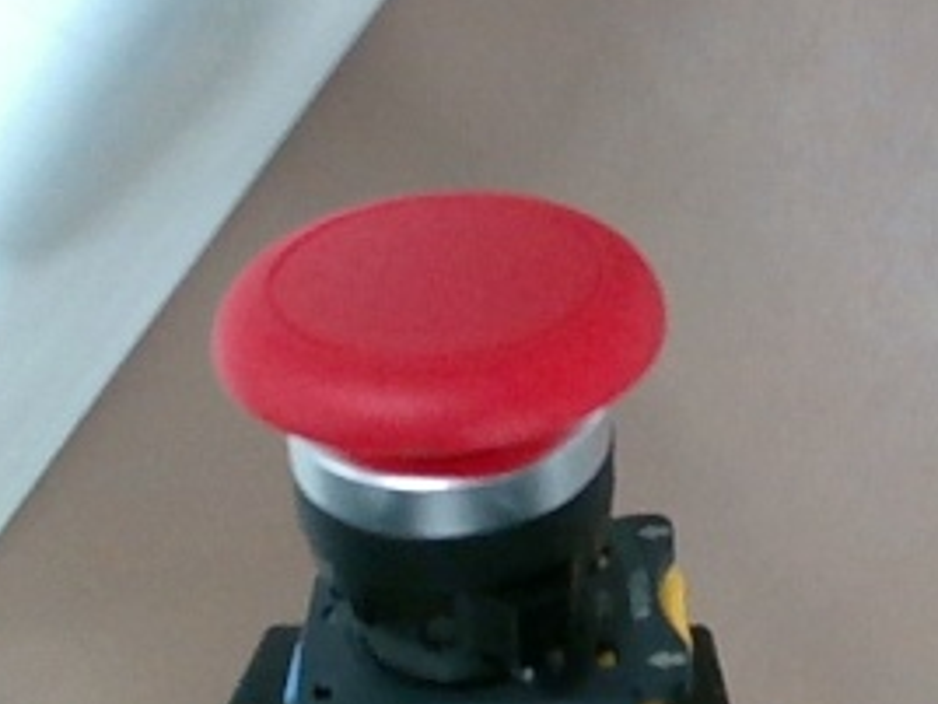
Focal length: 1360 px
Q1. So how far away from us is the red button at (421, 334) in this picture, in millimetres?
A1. 114 mm.

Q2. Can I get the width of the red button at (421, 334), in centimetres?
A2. 4 cm.

